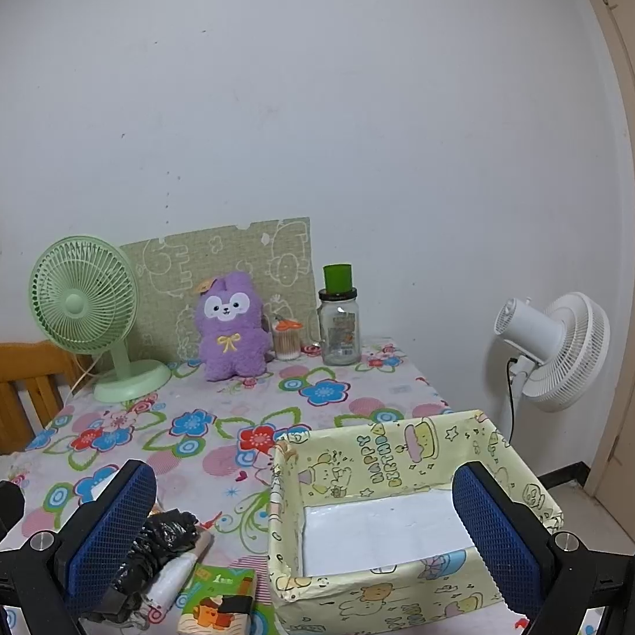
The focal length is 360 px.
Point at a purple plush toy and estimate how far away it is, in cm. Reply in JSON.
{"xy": [233, 344], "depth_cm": 66.1}
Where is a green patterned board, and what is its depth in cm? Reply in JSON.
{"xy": [272, 250], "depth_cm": 73.7}
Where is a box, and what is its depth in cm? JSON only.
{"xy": [220, 595], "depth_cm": 23.5}
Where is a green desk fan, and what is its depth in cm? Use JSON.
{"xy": [84, 287], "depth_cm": 50.7}
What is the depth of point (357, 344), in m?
0.68
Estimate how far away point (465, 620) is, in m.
0.20
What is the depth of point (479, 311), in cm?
81.8
